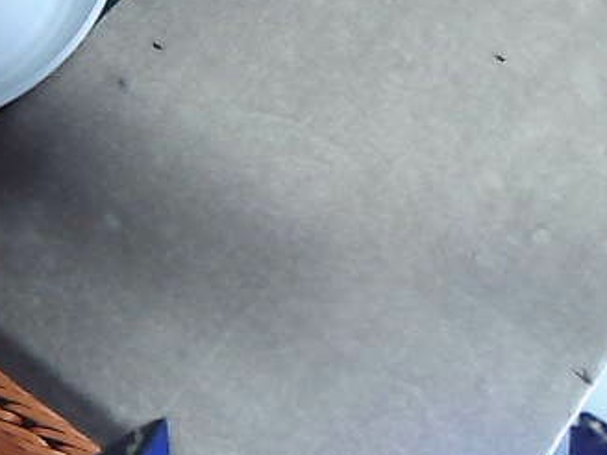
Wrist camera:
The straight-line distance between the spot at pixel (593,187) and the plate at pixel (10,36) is 28 centimetres.
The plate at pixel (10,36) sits 39 centimetres from the camera.
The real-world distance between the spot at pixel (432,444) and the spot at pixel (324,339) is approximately 7 centimetres.
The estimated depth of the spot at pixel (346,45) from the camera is 41 centimetres.
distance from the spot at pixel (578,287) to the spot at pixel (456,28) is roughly 14 centimetres
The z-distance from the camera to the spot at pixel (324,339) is 37 centimetres.
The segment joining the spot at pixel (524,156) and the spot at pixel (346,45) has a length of 10 centimetres.
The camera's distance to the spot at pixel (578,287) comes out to 39 centimetres.
